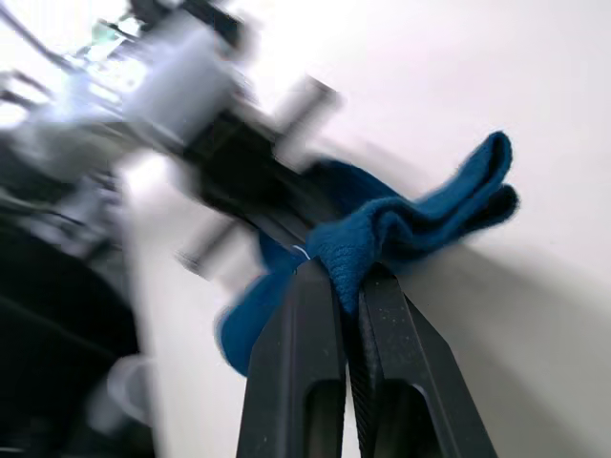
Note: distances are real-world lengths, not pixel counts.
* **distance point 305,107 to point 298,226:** 5.9 centimetres
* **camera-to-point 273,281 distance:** 13.5 centimetres
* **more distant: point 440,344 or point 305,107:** Point 305,107
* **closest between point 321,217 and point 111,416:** Point 321,217
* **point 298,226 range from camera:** 17.9 centimetres
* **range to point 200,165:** 16.4 centimetres
